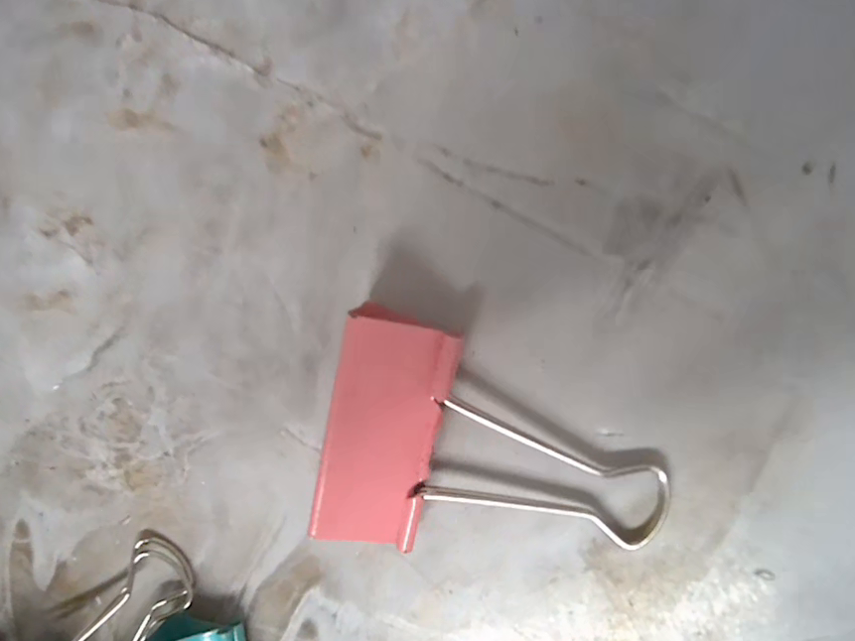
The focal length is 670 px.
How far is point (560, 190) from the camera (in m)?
0.144
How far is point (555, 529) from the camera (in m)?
0.160
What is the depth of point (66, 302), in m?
0.179
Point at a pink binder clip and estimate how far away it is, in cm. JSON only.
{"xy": [395, 377], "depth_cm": 14.8}
